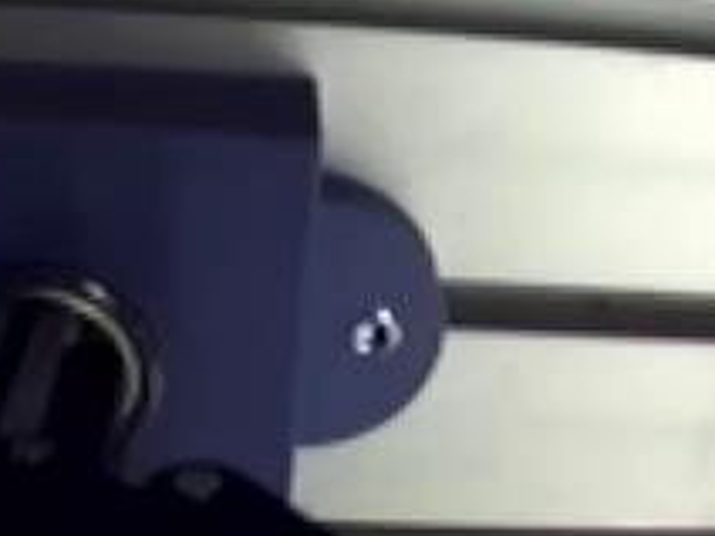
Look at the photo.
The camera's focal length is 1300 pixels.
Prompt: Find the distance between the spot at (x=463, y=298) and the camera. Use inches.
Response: 8.6

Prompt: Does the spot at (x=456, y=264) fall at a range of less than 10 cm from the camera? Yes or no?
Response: No

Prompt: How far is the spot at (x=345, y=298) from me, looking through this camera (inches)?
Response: 7.8

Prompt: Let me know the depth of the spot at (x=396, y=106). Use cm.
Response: 19.5

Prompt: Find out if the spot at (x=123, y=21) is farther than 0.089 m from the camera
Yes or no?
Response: Yes

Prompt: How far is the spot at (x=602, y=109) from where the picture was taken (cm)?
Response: 19.6

